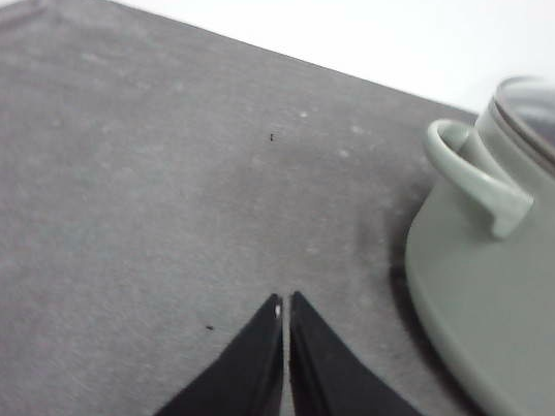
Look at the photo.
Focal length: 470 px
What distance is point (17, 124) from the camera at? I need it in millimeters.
372

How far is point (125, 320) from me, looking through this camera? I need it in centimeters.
25.4

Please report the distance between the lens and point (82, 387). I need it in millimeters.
219

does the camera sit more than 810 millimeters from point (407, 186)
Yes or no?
No.

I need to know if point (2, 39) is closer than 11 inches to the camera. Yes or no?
No.

